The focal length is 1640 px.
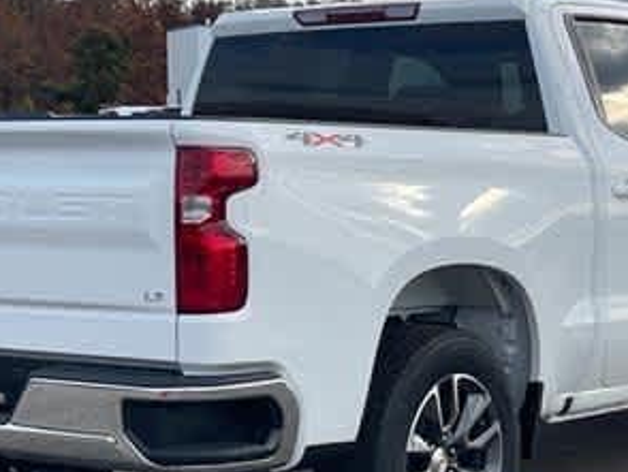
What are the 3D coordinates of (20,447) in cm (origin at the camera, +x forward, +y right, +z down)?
(487, -88, 63)

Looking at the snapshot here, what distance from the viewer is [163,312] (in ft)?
15.2

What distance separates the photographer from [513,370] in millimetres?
5906

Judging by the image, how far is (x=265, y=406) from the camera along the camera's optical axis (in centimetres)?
475

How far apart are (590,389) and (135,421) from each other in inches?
86.5

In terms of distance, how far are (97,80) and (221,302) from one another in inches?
2814

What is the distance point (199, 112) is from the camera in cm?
703

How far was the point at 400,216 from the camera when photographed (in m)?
5.15

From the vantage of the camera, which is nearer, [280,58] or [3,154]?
[3,154]

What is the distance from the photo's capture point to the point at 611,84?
6.45 meters

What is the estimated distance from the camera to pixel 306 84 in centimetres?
678

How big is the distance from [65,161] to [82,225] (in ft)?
0.67

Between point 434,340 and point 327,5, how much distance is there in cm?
199

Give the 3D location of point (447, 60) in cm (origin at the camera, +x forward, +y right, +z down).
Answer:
(648, 52, -69)

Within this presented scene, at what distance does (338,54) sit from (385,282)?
184cm

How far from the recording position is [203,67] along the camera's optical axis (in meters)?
7.15

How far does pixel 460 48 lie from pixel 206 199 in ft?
7.14

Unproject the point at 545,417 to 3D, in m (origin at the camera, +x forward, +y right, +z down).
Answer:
(6.02, 0.86, 0.67)

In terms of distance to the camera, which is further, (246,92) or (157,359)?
(246,92)

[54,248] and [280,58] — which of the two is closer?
[54,248]

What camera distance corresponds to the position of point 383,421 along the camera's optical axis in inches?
201
